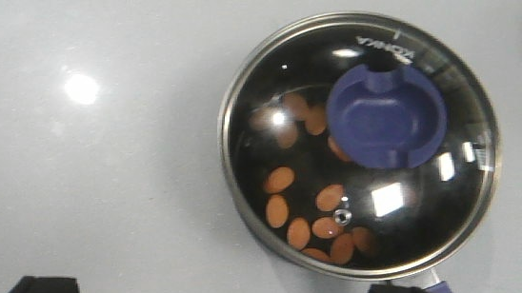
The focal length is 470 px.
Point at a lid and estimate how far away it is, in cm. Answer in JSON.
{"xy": [360, 135], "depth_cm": 25.0}
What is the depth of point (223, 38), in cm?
40.1
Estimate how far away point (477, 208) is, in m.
0.29
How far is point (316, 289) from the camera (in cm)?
36.5
